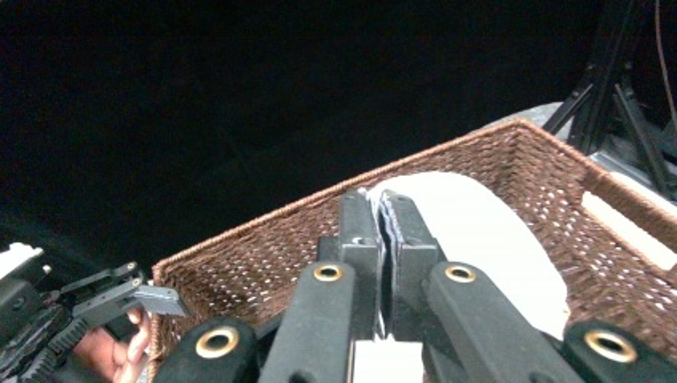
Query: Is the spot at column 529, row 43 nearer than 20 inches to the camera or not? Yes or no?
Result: no
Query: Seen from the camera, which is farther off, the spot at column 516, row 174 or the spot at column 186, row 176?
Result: the spot at column 186, row 176
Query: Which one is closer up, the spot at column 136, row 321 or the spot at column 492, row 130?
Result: the spot at column 136, row 321
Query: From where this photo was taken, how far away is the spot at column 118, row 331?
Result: 11.1 inches
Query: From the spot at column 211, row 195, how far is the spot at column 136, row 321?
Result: 30.3 inches
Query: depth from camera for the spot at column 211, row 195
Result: 40.0 inches
